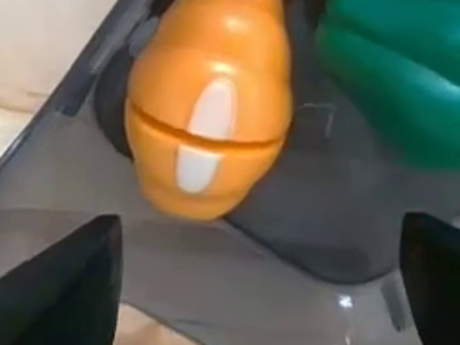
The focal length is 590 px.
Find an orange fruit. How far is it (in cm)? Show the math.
Position in the image: (206, 91)
Endpoints: (128, 91), (288, 91)
Apparent size = 288 - 128 = 160 px
Actual size ~ 4.0 cm
Distance = focal length * actual size / apparent size = 590 * 4.0 / 160 = 14.8 cm
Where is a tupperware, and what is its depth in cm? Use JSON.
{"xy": [39, 180], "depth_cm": 19.9}
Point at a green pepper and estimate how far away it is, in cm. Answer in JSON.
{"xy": [442, 49], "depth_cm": 12.5}
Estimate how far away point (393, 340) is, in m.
0.226
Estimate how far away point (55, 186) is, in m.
0.200
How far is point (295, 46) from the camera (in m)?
0.173
